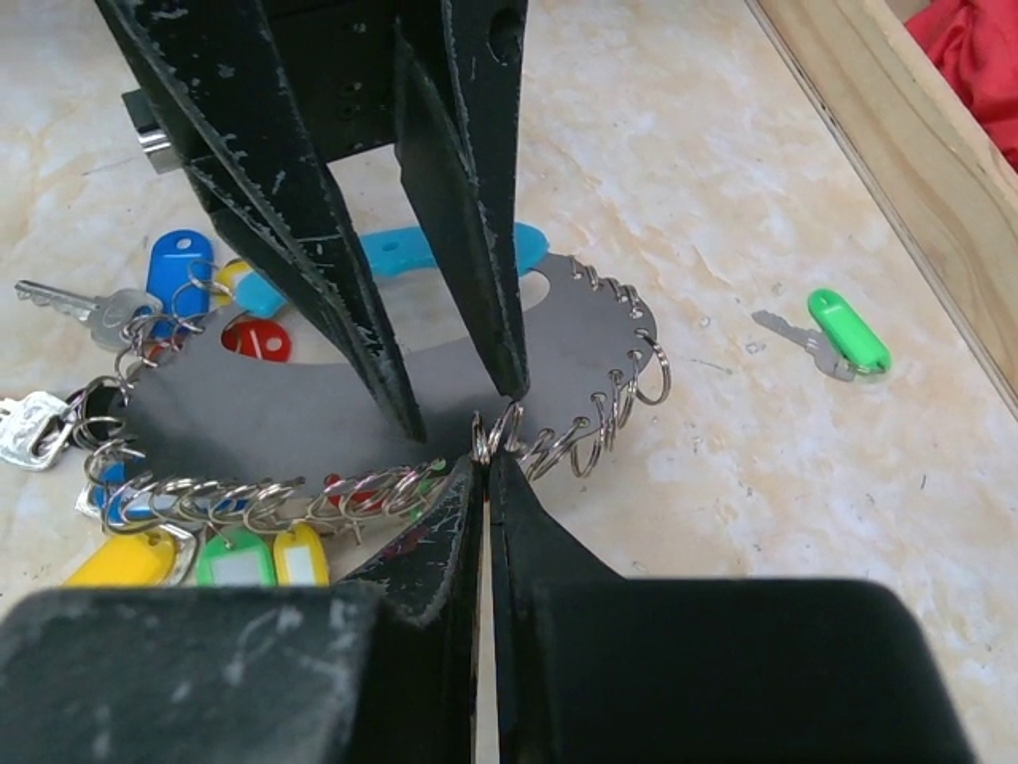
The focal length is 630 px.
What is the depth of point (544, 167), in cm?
30.0
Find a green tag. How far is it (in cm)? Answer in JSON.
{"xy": [234, 557], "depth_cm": 18.3}
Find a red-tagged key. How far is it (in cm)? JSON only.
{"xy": [256, 338], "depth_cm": 22.1}
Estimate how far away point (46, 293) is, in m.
0.23
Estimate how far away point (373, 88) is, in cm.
14.2
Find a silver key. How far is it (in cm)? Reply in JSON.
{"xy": [812, 341], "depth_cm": 28.7}
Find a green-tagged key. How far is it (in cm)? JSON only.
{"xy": [853, 338], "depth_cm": 28.4}
